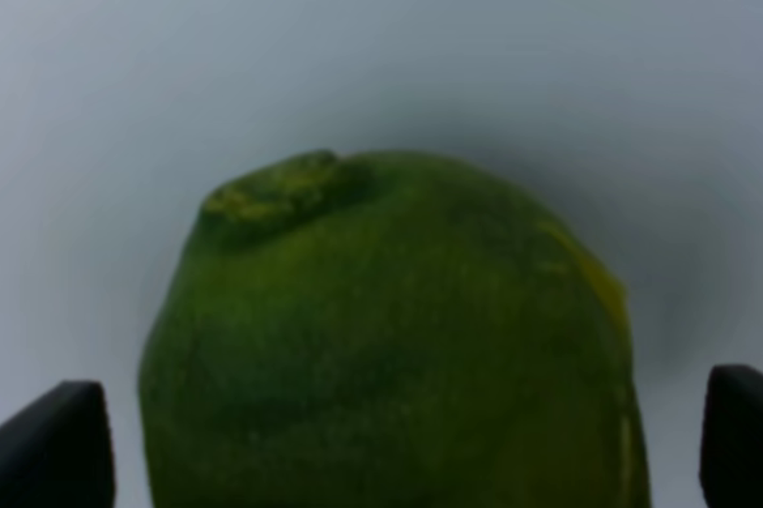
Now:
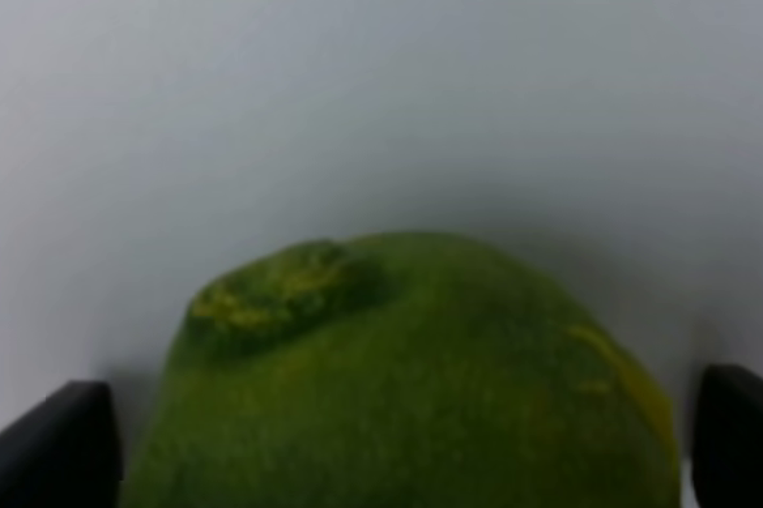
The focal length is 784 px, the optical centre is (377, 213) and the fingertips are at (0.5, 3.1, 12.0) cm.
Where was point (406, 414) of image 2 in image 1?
[392, 284]
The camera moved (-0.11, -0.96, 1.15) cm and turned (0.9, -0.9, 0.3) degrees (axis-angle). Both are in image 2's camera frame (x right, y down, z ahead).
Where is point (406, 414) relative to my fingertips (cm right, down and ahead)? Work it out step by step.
Match in image 1: (392, 284)
Lens distortion: small
With the camera's turn undone = (392, 284) rotated by (-0.9, 0.9, -0.3) degrees = (405, 296)
Disparity in y = 296 - 414 = -118 px
Pixels from centre = 296 - 213 = 83 px
Depth = (focal length * move down - pixels from centre * move ahead) / disparity = (784 * (-0.96) - 83 * 1.15) / (-118) = (-752.64 - 95.45) / (-118) = -848.09 / (-118) = 7.2 cm
Right of the camera = (x - centre x) * depth / focal length = (406 - 377) * 7.2 / 784 = 0.3 cm
Down from the camera = (y - centre y) * depth / focal length = (414 - 213) * 7.2 / 784 = 1.8 cm
From the fingertips = (right, down, depth) - fingertips = (0.3, 1.8, 7.2) - (0.5, 3.1, 12.0) = (-0.2, -1.3, -4.8) cm
Would closing now pinch that exact spot? no
